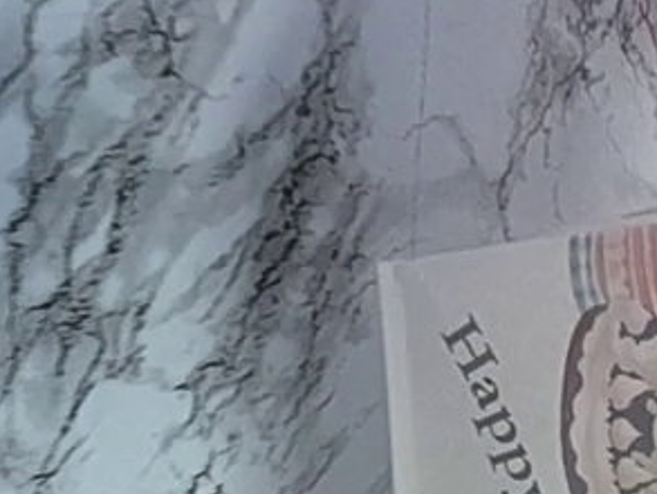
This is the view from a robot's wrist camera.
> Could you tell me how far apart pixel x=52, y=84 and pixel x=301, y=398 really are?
It comes to 4.6 inches.
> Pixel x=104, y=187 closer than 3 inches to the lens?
no
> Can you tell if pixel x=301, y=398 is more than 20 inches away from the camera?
no
